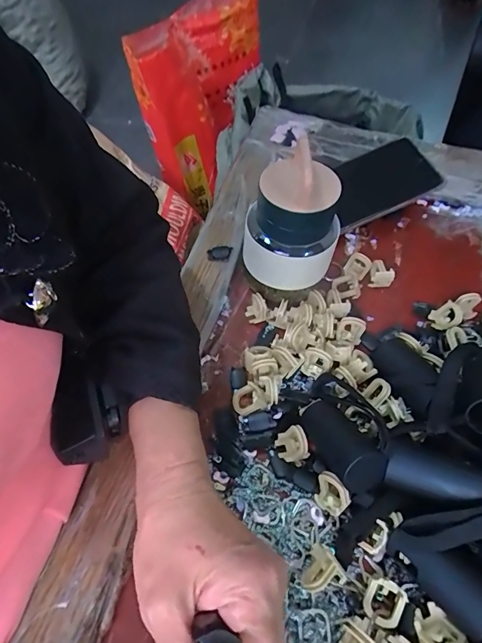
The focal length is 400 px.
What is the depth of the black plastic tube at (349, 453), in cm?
27.3
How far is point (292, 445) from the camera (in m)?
0.28
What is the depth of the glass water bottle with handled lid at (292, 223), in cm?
32.3
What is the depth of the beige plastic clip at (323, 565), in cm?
24.1
